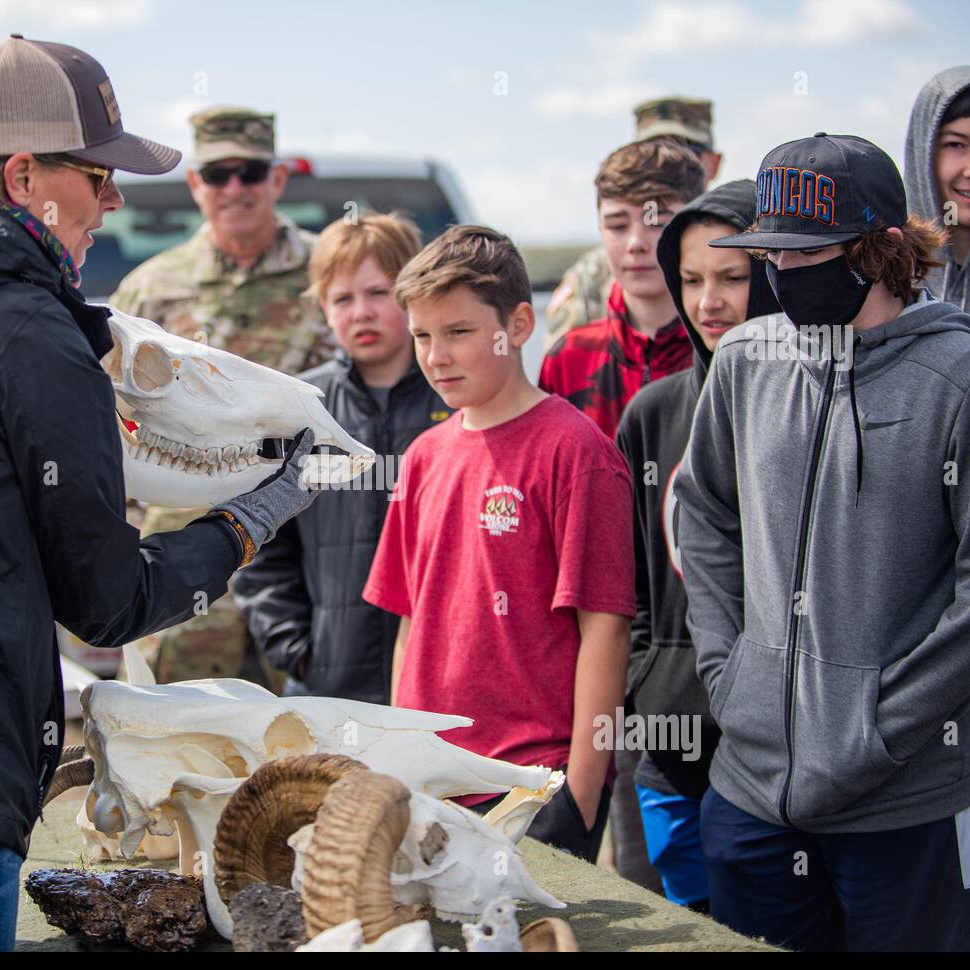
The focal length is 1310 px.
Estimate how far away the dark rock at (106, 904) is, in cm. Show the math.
Edges: (28, 895), (206, 908)
Real size ≈ 34.2 cm
Size in the image = √((206 − 28)² + (908 − 895)²) = 178 px
Distance from the camera = focal length × real size / size in the image = 1310 × 34.2 / 178 = 251.7 cm
